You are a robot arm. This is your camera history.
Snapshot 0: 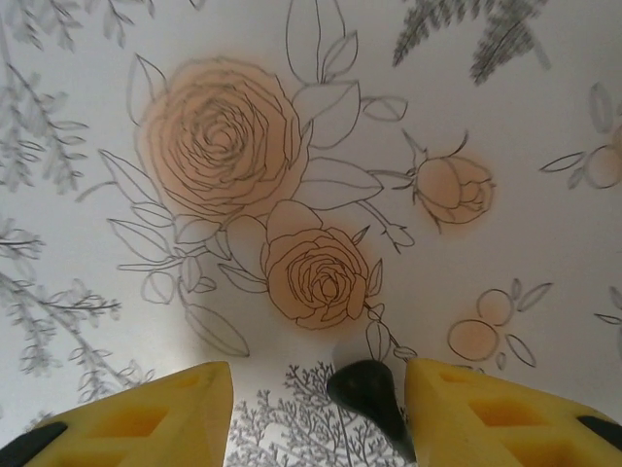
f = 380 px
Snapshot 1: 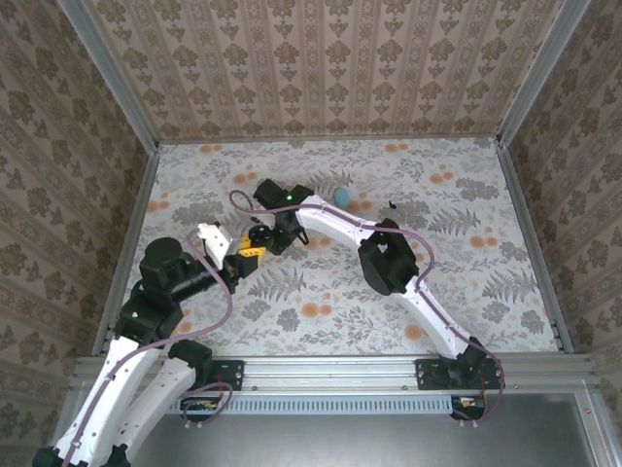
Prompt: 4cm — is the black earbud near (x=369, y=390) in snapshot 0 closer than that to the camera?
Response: no

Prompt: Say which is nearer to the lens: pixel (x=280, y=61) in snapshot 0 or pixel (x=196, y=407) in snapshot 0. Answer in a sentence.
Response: Pixel (x=280, y=61) in snapshot 0 and pixel (x=196, y=407) in snapshot 0 differ in depth, and the closer of them is pixel (x=196, y=407) in snapshot 0.

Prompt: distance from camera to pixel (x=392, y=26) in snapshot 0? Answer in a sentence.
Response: Looking through the camera, pixel (x=392, y=26) in snapshot 0 is about 8.7cm away.

